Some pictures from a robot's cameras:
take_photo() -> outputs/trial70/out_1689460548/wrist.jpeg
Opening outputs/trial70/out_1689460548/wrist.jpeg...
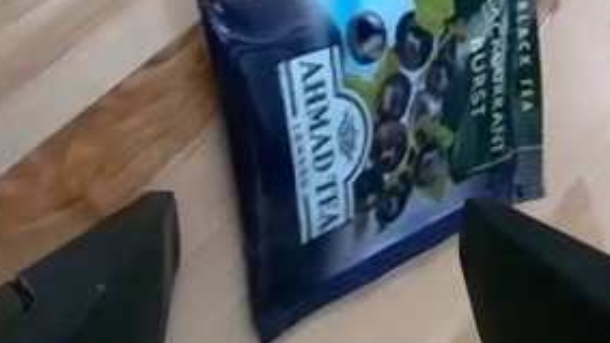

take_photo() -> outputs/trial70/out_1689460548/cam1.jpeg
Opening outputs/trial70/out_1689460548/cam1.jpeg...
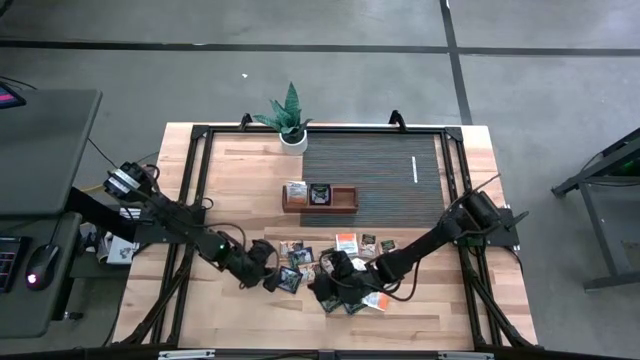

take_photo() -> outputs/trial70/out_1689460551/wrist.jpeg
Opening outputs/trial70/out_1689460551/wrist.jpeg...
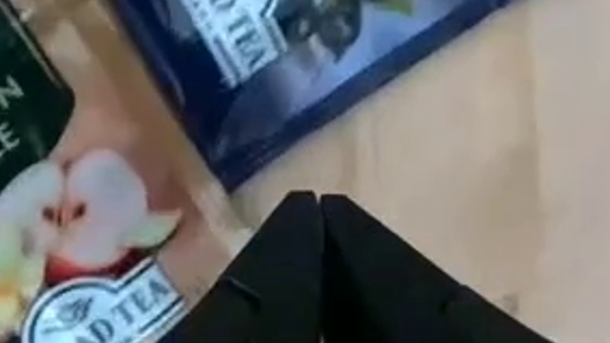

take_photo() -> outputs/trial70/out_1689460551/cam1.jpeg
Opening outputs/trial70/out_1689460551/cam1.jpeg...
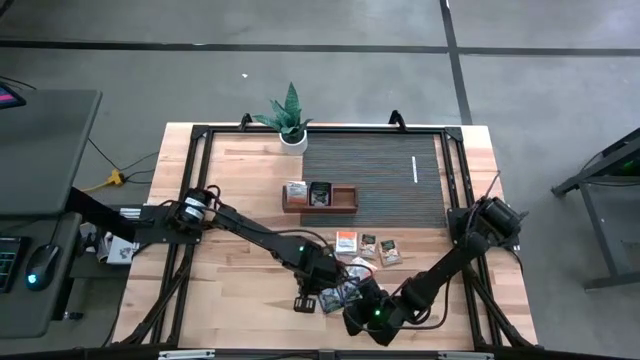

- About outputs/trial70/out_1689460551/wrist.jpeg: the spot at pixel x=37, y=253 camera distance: 4.5in.
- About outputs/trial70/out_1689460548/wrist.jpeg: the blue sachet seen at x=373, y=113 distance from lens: 4.7in.
